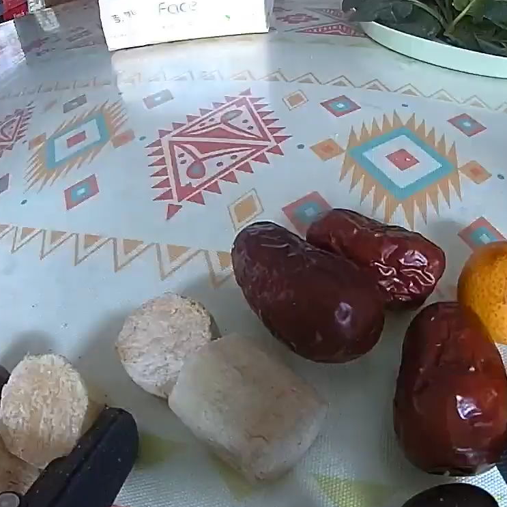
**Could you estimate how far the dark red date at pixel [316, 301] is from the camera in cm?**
10.7

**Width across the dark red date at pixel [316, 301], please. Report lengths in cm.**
2.7

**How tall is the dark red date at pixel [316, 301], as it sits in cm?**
3.0

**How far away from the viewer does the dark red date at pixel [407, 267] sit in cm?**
12.0

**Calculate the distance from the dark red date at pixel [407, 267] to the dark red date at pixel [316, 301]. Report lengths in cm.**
3.1

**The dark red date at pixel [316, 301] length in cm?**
4.9

